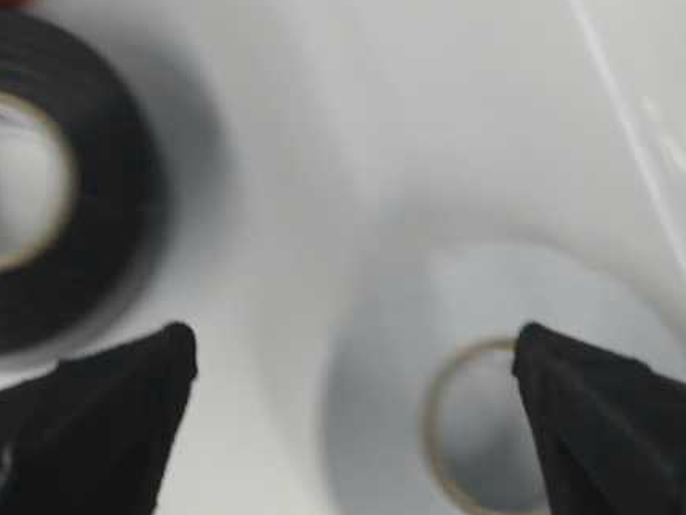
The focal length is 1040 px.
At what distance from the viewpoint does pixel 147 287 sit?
8.61 inches

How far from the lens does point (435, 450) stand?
211 millimetres

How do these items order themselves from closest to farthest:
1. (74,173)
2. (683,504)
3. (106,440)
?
(683,504), (106,440), (74,173)

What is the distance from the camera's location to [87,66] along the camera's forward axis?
211mm

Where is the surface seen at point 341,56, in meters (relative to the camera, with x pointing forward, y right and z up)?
(0.236, 0.000, 0.045)

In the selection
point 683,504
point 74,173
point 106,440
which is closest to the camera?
point 683,504

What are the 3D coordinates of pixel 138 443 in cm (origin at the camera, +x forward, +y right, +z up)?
(13.5, -2.7, -2.4)

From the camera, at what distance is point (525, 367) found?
0.15m

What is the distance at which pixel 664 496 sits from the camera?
0.10 metres

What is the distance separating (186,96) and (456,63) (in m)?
0.06

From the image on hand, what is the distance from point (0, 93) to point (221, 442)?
82 millimetres

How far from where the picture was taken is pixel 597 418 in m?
0.12

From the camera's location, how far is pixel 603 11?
0.24 m

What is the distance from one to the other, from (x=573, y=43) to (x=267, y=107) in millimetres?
71

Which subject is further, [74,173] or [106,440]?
[74,173]

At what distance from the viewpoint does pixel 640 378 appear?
12.0 cm

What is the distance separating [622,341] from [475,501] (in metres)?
0.04

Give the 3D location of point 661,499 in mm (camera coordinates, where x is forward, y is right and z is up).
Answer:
(100, 31, -24)

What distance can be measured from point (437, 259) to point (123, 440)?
9.7cm

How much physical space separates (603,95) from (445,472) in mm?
93

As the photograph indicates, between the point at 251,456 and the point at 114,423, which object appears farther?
the point at 251,456

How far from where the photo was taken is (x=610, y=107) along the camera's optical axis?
0.771 ft

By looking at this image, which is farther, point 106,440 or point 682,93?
point 682,93
